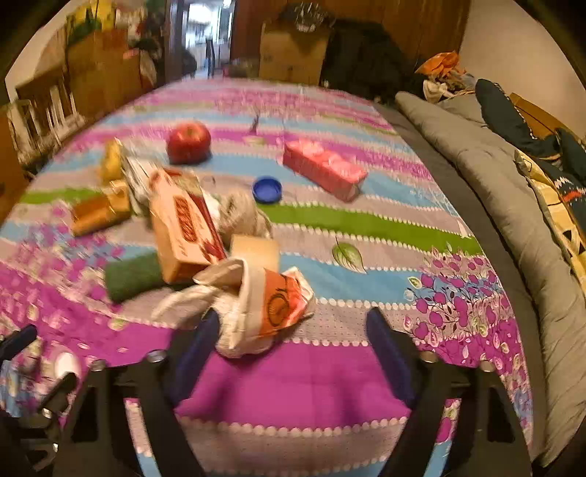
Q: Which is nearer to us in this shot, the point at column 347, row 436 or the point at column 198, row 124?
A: point at column 347, row 436
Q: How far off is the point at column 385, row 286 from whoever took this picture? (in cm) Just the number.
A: 22.9
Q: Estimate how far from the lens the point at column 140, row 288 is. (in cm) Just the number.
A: 16.8
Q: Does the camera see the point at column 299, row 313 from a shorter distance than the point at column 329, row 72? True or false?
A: True
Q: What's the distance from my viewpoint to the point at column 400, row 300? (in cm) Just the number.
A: 22.0
